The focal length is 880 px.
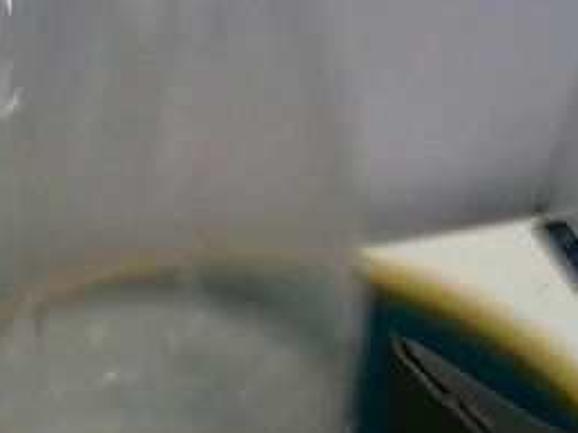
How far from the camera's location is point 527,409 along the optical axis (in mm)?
278

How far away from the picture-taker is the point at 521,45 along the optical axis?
2.160 ft

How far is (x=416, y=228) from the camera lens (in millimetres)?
755

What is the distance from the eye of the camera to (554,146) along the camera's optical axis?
74.0cm

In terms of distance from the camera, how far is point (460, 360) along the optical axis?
0.954 feet

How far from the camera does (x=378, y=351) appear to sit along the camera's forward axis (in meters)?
0.306

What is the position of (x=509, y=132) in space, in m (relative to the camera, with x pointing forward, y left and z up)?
(0.714, -0.172, 0.065)

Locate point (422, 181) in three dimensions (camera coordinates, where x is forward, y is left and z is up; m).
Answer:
(0.721, -0.106, 0.027)

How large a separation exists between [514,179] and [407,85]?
0.513 ft

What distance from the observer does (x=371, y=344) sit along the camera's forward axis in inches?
12.06

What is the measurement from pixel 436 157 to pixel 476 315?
0.433 m

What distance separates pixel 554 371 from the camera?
270 mm

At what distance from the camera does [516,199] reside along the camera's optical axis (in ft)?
2.525

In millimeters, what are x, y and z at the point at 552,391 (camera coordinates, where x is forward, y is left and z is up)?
(270, -78, -53)
